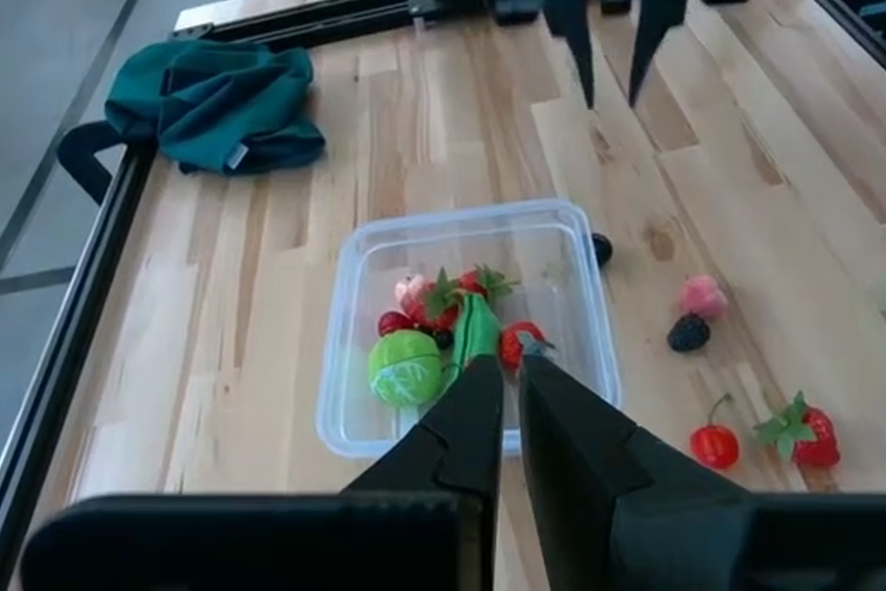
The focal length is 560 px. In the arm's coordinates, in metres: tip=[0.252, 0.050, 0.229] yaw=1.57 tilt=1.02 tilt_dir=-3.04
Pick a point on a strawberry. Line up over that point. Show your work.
Strawberry: at (797, 430)
Spot straight below the gripper: below the image
Gap right in the image ≈ 0.137 m
Gap up in the image ≈ 0.074 m
Image right, in the arm's axes = (cos(yaw), sin(yaw)) = (cos(1.57), sin(1.57)) = (0.001, 1.000)
Image up, in the arm's axes = (-sin(yaw), cos(yaw)) = (-1.000, 0.001)
Move = gap right × image right + gap up × image up = 0.137 × (0.001, 1.000) + 0.074 × (-1.000, 0.001) = (-0.074, 0.137) m
Target = tip + move = (0.252, 0.050) + (-0.074, 0.137) = (0.178, 0.187) m
Distance to move = √((-0.074)² + 0.137²) = 0.156 m
Already lined up (within 0.02 m)? 0.156 ≥ 0.02, so no
